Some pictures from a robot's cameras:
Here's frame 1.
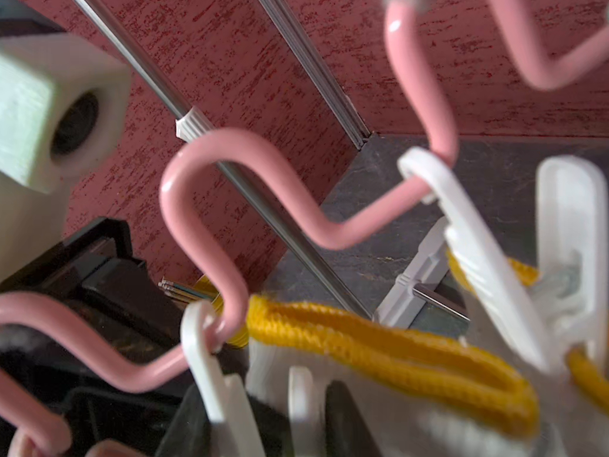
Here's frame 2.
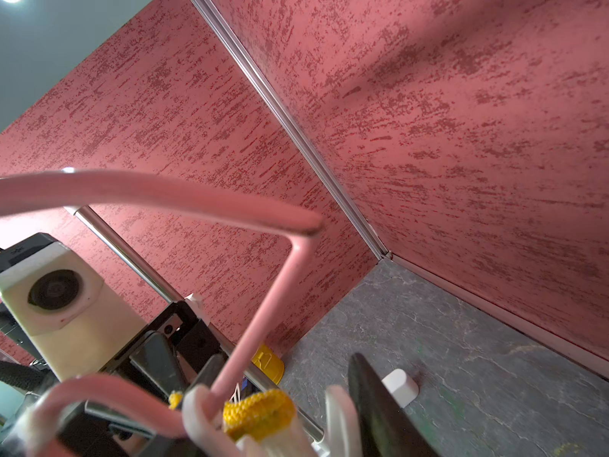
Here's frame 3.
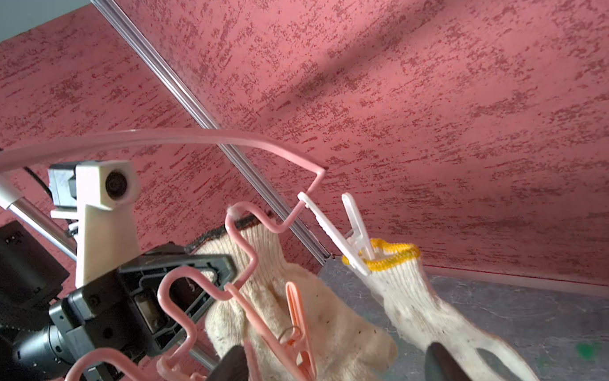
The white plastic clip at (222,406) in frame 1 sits 8 centimetres from the camera.
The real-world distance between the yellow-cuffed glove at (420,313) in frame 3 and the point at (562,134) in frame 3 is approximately 28 centimetres.
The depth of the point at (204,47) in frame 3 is 68 centimetres.
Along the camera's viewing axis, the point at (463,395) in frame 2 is 46 centimetres out.
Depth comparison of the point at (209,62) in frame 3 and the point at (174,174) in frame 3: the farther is the point at (174,174) in frame 3.
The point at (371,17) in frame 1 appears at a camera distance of 69 centimetres.
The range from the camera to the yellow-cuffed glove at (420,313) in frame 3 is 22 centimetres.
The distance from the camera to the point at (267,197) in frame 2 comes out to 79 centimetres.
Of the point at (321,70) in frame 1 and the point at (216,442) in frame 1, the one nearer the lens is the point at (216,442) in frame 1.
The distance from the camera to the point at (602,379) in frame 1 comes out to 10 centimetres.
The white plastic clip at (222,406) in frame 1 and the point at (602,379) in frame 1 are 9 centimetres apart.
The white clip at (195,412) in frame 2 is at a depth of 7 centimetres.
